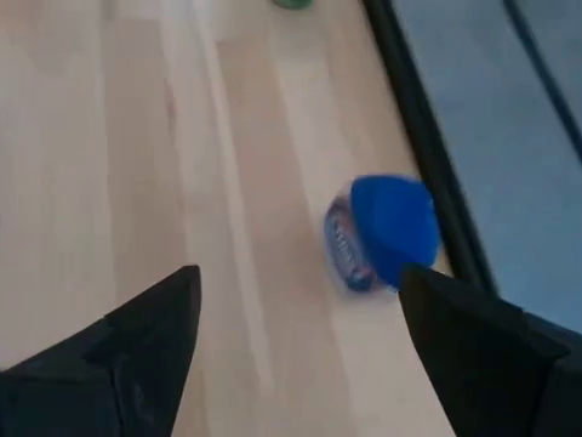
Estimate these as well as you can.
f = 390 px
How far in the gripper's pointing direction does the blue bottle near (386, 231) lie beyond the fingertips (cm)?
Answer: 10.1
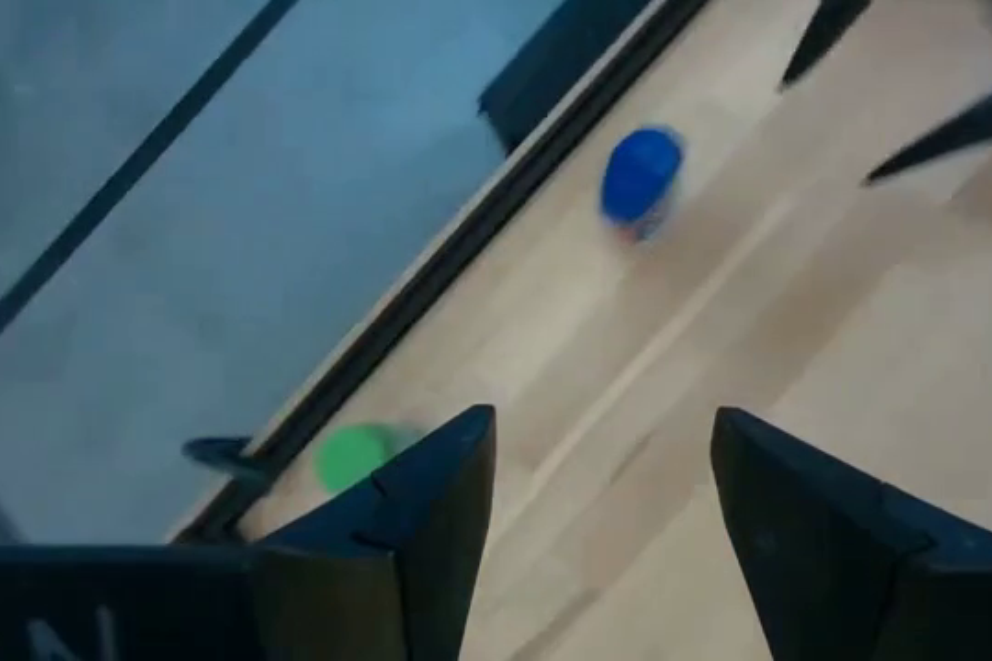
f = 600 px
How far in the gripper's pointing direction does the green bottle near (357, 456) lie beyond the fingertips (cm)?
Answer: 21.4
